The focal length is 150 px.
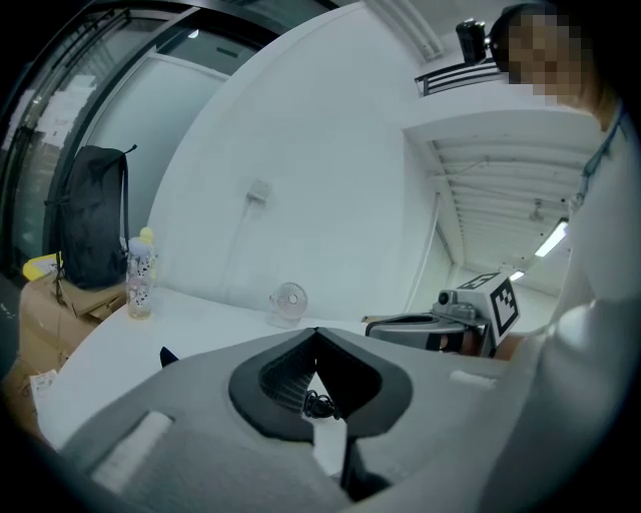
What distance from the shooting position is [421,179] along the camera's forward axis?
4.510 ft

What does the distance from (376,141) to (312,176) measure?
62.9 cm

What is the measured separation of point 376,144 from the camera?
2.934 ft

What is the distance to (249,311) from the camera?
0.596 m

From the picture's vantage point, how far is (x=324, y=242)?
822mm

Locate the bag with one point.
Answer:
[167,356]

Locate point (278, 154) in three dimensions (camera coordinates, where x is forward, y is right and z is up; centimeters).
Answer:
(59.8, -16.8, 44.5)

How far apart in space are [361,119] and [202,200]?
104.3cm

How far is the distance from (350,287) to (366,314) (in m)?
0.397

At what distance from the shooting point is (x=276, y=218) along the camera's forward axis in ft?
2.179

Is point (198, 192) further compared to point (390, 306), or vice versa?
point (390, 306)

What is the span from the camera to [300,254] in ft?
2.501

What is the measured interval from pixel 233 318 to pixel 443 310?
0.604 meters

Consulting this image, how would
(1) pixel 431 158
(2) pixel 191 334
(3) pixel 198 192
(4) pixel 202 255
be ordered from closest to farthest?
(2) pixel 191 334, (3) pixel 198 192, (4) pixel 202 255, (1) pixel 431 158

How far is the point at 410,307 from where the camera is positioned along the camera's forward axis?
1.689 metres

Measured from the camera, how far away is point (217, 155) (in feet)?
1.544

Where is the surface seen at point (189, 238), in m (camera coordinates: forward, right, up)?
(0.486, -0.491, 0.058)

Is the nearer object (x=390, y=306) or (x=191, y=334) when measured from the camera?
(x=191, y=334)
